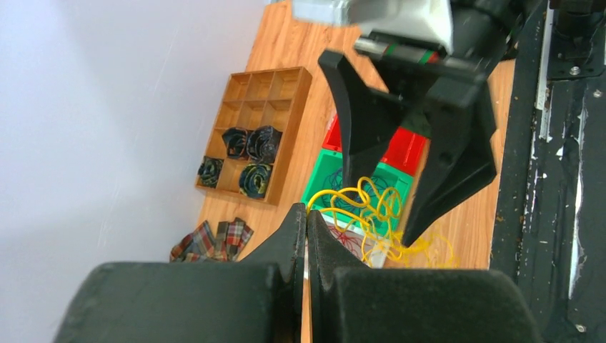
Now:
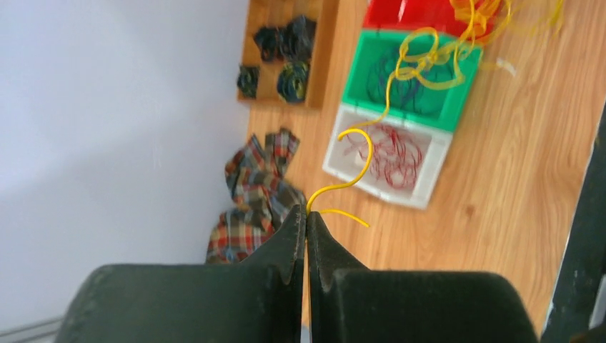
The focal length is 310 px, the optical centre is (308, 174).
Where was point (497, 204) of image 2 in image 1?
hidden
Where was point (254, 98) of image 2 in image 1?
[213, 187]
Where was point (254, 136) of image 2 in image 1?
[206, 222]
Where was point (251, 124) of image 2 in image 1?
[204, 211]
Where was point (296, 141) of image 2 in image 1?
[250, 232]
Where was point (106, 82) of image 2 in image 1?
[72, 157]
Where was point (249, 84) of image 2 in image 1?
[211, 174]
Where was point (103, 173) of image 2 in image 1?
[38, 248]
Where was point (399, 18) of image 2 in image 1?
hidden
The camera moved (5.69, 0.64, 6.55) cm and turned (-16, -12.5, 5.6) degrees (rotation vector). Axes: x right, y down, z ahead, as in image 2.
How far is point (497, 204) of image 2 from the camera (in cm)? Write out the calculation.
In image 1: hidden, so can't triangulate
Depth ~ 43.3 cm
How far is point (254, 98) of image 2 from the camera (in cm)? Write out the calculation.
In image 1: (213, 187)
Lens distortion: small
Without the rotation = (213, 187) rotated by (16, 12.5, -5.6) degrees = (280, 106)
Disparity in x = 280 - 254 = 26 px
Pixels from centre = 280 - 308 = -28 px
Depth = (focal length * move right - pixels from centre * move ahead) / disparity = (310 * 5.69 - (-28) * 6.55) / 26 = (1763.9 - (-183.4)) / 26 = 1947.3 / 26 = 74.9 cm
